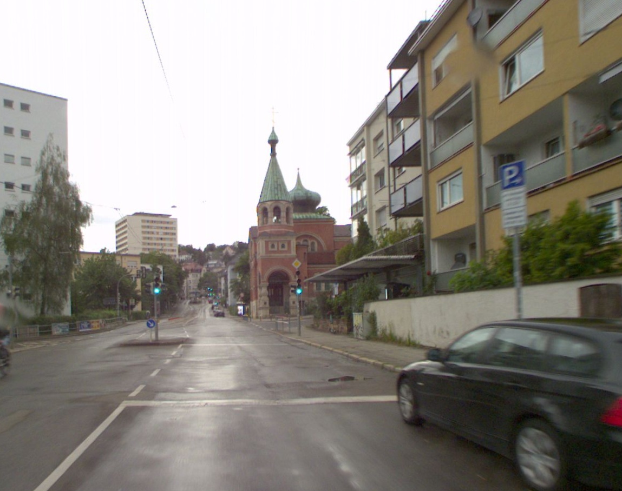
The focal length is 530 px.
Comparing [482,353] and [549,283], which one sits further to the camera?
[549,283]

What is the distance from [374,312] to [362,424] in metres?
17.2

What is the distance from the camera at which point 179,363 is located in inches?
553

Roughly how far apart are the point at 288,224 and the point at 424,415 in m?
62.5

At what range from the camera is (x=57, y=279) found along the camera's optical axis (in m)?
44.9

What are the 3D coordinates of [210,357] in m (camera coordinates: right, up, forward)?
(-3.16, -3.44, 15.75)

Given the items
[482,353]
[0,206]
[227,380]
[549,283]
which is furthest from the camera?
[0,206]

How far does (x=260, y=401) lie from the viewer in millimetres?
8134

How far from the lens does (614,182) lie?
50.9 feet

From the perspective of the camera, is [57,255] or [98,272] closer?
[57,255]

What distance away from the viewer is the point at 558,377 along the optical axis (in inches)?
172

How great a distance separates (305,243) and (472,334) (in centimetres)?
7169

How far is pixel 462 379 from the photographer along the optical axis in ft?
18.6

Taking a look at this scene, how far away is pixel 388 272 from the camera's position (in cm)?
3056

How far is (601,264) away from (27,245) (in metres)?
42.2

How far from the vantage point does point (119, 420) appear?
21.2 feet

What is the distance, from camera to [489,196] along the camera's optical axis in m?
21.4

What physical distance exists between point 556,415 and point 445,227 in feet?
68.4

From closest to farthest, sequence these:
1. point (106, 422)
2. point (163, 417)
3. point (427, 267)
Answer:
point (106, 422) → point (163, 417) → point (427, 267)

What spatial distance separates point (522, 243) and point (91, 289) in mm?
69692

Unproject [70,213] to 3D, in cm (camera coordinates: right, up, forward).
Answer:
(-2163, 291, 4447)

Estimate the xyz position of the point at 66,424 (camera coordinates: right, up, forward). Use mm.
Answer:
(-3236, -2326, 6280)

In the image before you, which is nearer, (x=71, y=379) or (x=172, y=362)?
(x=71, y=379)
